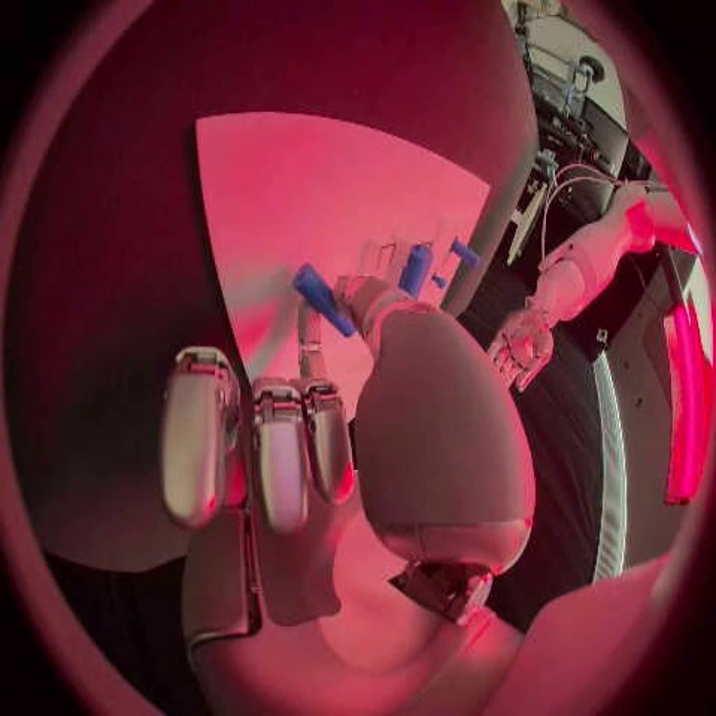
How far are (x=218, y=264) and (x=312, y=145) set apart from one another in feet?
0.22

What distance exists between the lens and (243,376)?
0.468 feet

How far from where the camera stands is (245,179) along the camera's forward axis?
71 millimetres

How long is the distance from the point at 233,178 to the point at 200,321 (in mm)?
66

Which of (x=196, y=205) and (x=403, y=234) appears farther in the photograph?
(x=403, y=234)

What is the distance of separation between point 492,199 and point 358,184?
0.36m

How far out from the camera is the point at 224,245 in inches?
3.22

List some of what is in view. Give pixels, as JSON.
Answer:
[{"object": "short blue bar", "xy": [324, 300]}]

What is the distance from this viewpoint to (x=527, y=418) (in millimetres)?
967

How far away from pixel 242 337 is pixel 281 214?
0.07 m

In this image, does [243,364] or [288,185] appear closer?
[288,185]

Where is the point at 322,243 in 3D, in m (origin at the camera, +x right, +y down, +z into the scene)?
(-0.020, -0.060, 0.125)

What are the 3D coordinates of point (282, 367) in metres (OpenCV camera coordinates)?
(-0.060, 0.007, 0.168)

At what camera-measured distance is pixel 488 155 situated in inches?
7.70

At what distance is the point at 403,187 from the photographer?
0.14 meters

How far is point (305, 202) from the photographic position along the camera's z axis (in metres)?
0.10

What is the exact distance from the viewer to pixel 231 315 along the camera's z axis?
0.11m

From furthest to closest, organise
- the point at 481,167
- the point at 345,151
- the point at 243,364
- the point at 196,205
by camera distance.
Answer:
1. the point at 481,167
2. the point at 243,364
3. the point at 345,151
4. the point at 196,205
